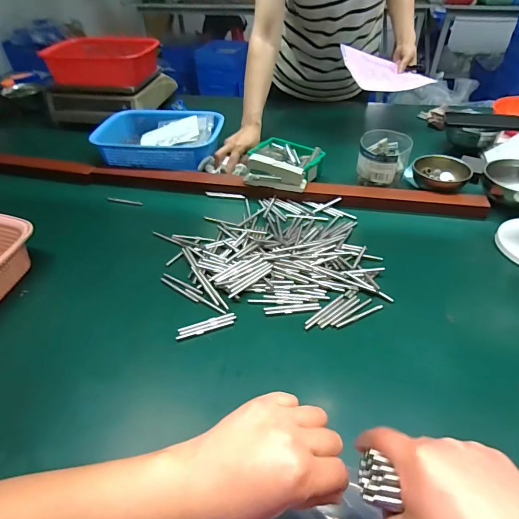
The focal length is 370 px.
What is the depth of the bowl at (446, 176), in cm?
74.4
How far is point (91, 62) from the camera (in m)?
0.933
